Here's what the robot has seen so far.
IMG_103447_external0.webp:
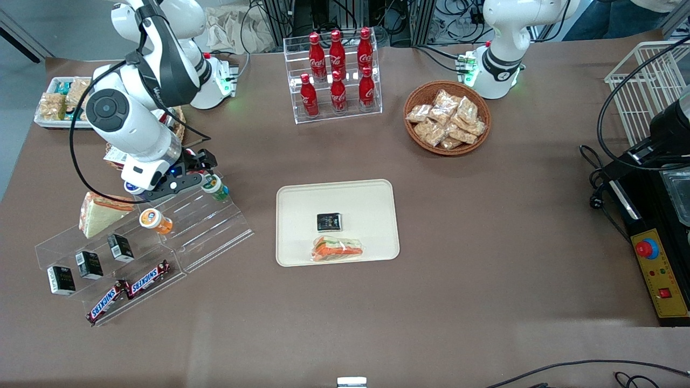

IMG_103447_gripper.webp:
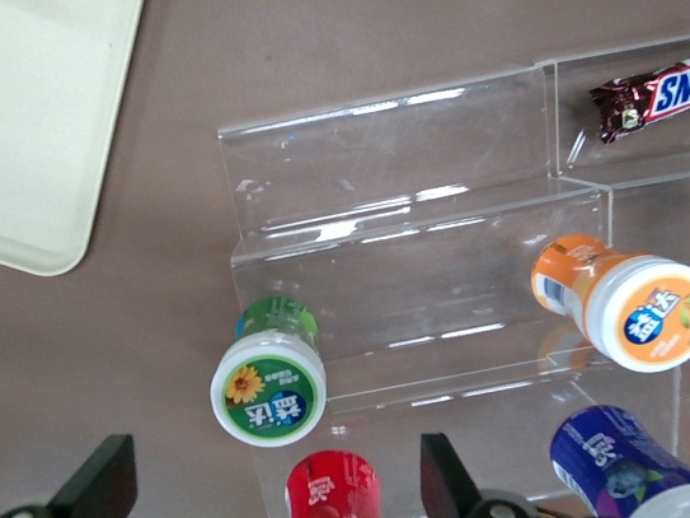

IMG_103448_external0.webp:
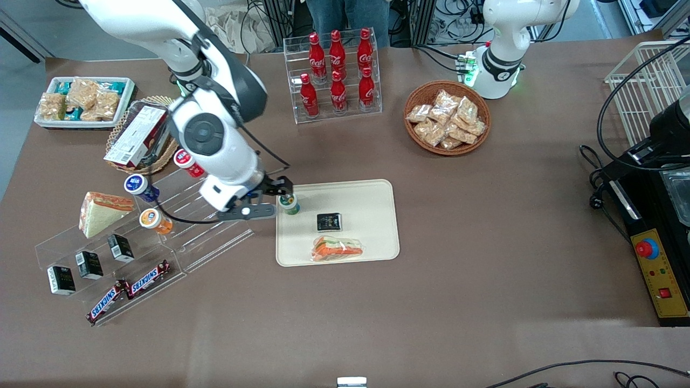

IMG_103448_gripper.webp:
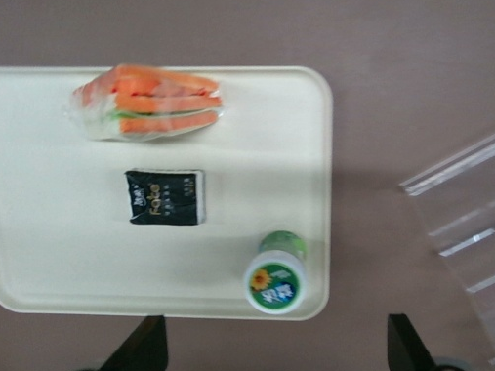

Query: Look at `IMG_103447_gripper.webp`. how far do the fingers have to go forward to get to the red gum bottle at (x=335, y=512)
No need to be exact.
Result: The axial distance from the jaws to the red gum bottle at (x=335, y=512) is 57 millimetres.
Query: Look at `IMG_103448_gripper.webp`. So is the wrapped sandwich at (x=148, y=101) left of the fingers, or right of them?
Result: Aligning the TCP with the wrapped sandwich at (x=148, y=101) requires a shift to the left.
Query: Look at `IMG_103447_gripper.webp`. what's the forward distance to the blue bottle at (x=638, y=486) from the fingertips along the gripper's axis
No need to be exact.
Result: Moving straight along its axis, the tool tip reaches the level of the blue bottle at (x=638, y=486) after 46 millimetres.
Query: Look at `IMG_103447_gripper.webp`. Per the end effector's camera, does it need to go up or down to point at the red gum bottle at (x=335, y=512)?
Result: To face the red gum bottle at (x=335, y=512) head-on, the arm should shift in its camera frame down.
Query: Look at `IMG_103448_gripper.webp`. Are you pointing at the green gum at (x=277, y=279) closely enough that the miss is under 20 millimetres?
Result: nope
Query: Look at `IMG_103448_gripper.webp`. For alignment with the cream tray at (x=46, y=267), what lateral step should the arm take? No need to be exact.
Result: The left/right displacement of the cream tray at (x=46, y=267) relative to the tool tip is 284 millimetres left.
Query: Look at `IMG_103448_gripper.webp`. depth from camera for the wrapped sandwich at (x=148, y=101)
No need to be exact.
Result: The z-distance from the camera to the wrapped sandwich at (x=148, y=101) is 299 millimetres.
